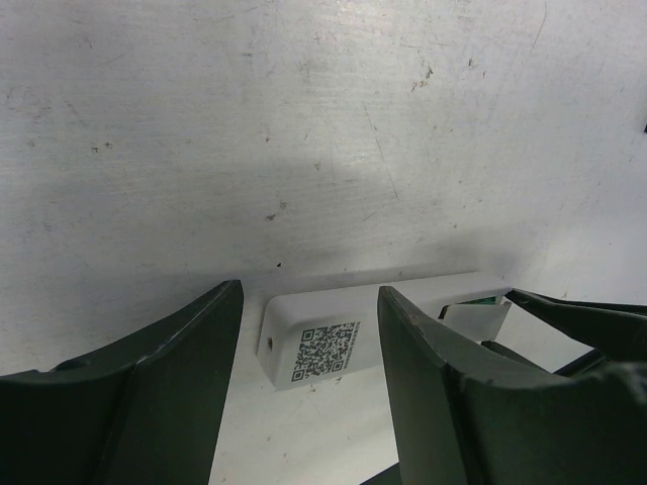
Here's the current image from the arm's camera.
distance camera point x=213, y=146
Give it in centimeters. Approx. 12.5 cm.
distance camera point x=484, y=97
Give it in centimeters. Approx. 18.1 cm.
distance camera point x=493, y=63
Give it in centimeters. Approx. 17.4 cm.
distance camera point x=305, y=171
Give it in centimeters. Approx. 14.7 cm.
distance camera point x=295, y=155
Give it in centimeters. Approx. 14.2 cm.
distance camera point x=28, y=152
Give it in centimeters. Approx. 10.1 cm.
